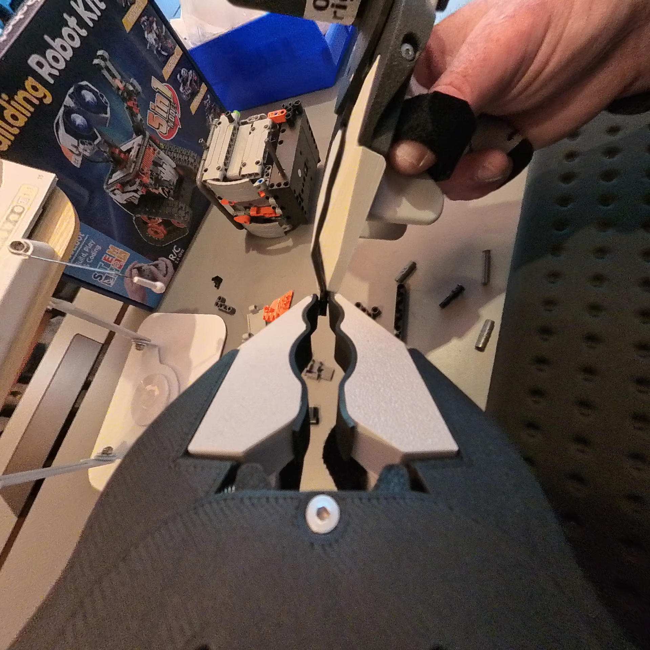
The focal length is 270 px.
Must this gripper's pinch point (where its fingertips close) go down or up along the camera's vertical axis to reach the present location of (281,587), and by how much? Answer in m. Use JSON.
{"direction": "down", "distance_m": 0.055}

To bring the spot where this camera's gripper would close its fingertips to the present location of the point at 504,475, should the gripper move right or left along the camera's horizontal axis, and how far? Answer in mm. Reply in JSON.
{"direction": "right", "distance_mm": 39}

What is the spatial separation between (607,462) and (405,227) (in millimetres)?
179

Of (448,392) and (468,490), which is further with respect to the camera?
(448,392)

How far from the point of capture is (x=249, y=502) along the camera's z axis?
51 mm

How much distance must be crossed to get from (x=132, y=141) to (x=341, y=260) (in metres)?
0.352

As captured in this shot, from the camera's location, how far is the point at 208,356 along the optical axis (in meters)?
0.326

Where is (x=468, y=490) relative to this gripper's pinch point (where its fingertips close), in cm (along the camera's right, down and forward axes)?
(2.9, 4.9, -9.5)

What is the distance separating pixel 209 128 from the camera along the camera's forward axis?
396 millimetres

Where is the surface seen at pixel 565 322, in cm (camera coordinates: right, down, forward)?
(16.2, -0.1, 18.4)

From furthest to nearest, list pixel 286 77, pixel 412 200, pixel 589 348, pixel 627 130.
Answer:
pixel 286 77, pixel 627 130, pixel 589 348, pixel 412 200

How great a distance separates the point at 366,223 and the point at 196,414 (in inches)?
5.63

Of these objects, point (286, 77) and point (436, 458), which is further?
point (286, 77)

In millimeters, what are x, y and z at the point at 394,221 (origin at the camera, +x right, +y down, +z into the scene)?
(36, -54, 141)

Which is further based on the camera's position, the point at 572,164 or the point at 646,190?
the point at 572,164

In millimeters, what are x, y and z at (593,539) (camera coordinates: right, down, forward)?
(145, 116, 147)

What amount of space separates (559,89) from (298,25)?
14.06 inches

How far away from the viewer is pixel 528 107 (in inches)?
5.49

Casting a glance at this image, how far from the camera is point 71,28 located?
25.8 centimetres

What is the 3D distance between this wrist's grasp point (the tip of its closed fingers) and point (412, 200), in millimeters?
68

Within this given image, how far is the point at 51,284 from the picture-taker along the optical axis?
216 millimetres

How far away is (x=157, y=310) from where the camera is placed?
1.311 feet

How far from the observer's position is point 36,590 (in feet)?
1.052

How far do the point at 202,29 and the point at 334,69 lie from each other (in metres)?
0.192

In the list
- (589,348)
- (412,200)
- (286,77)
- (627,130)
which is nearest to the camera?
(412,200)

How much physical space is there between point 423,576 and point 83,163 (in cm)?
42.5

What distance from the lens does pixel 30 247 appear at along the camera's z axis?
0.198 metres
